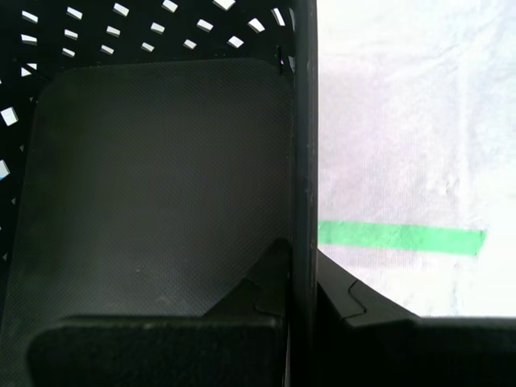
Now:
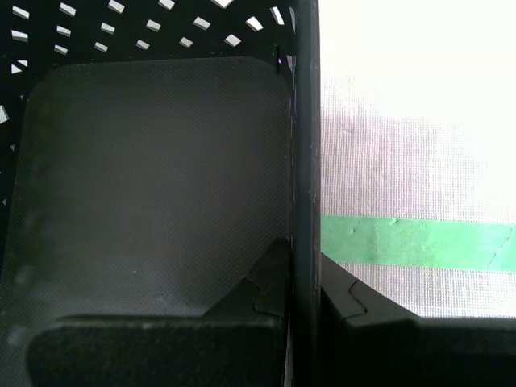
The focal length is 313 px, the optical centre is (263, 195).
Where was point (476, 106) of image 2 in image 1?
[384, 163]
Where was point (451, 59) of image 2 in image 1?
[373, 138]
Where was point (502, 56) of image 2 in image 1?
[398, 137]
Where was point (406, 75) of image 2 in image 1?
[349, 146]
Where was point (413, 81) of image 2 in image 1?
[352, 150]
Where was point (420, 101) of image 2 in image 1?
[355, 160]
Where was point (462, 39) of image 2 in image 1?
[378, 128]
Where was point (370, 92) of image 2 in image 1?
[330, 155]
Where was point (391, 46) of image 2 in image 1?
[341, 131]
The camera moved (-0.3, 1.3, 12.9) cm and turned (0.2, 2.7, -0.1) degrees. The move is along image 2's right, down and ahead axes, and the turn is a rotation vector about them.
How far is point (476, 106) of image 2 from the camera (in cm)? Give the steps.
Same point in image 1: (384, 163)
Lens distortion: small
With the camera's turn undone = (384, 163) rotated by (-0.2, -2.7, 0.1) degrees = (367, 165)
Shift in x = 367 - 476 = -109 px
Pixels from centre = 367 - 263 = 104 px
Depth = (focal length * move right - pixels from centre * move ahead) / shift = (313 * (-0.3) - 104 * 12.9) / (-109) = (-93.9 - 1341.6) / (-109) = -1435.5 / (-109) = 13.2 cm
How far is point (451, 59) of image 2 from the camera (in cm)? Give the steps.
Same point in image 1: (373, 138)
Lens distortion: small
With the camera's turn undone = (373, 138) rotated by (-0.2, -2.7, 0.1) degrees = (357, 140)
Shift in x = 357 - 451 = -94 px
Pixels from centre = 357 - 263 = 94 px
Depth = (focal length * move right - pixels from centre * move ahead) / shift = (313 * (-0.3) - 94 * 12.9) / (-94) = (-93.9 - 1212.6) / (-94) = -1306.5 / (-94) = 13.9 cm
